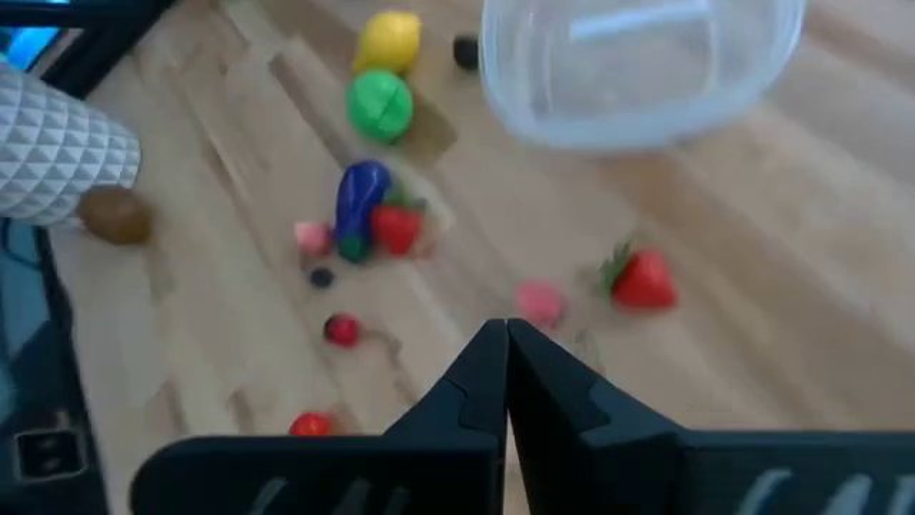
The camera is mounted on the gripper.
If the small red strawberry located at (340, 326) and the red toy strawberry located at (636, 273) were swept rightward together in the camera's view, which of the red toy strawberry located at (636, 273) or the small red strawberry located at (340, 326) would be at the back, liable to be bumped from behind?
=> The small red strawberry
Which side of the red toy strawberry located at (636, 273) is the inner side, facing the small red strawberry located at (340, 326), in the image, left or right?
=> Left
